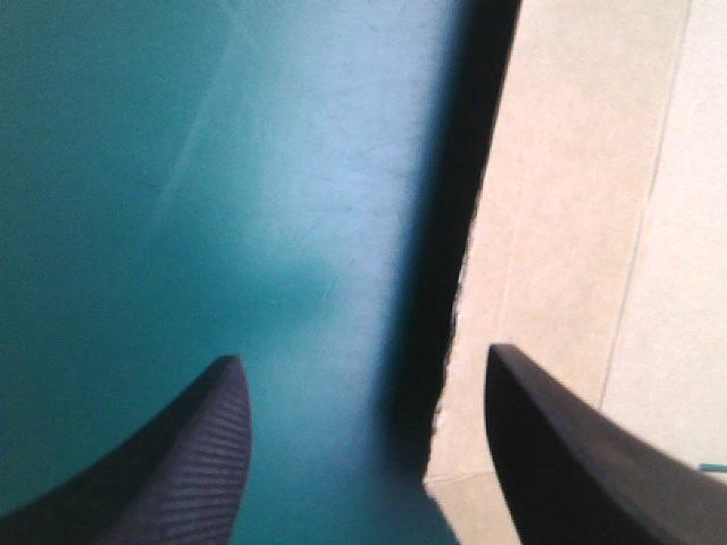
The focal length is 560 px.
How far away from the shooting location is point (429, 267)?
22.3 cm

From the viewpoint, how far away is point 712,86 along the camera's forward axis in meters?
0.247

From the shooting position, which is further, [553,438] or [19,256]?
[19,256]

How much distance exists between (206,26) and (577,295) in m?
0.181

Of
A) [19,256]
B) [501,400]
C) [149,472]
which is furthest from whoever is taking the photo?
[19,256]

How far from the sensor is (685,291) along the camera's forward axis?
0.818 ft

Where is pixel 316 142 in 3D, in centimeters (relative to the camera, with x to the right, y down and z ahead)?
(-1.6, -3.9, 21.2)

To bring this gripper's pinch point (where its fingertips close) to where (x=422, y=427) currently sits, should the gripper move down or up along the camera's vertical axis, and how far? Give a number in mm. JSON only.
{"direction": "down", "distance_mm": 42}

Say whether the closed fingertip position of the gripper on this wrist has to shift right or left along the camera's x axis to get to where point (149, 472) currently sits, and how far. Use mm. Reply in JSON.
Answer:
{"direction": "left", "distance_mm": 30}

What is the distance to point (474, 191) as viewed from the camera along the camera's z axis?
0.741 feet

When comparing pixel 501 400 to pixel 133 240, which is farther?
pixel 133 240

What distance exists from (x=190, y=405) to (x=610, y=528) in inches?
2.56

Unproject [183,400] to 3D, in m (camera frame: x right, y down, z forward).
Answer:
(-0.030, 0.027, 0.097)

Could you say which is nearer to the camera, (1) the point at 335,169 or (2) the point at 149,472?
(2) the point at 149,472

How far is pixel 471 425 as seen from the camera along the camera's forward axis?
0.216 metres

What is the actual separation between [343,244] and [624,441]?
14.6 cm

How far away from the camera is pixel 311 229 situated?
0.699 feet

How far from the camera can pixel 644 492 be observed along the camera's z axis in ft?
0.215

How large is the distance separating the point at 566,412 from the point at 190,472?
5.8cm

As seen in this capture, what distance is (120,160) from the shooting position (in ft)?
0.650

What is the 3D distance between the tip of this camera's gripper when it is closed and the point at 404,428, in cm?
11.4

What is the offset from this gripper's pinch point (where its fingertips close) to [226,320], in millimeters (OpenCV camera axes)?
(-50, -3, 88)

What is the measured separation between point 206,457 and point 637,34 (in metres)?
0.237

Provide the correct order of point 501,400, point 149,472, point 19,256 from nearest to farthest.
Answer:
point 149,472
point 501,400
point 19,256

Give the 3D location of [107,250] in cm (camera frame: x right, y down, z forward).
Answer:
(-8.8, 0.2, 19.8)

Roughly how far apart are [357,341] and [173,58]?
0.407ft

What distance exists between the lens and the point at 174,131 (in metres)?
0.202
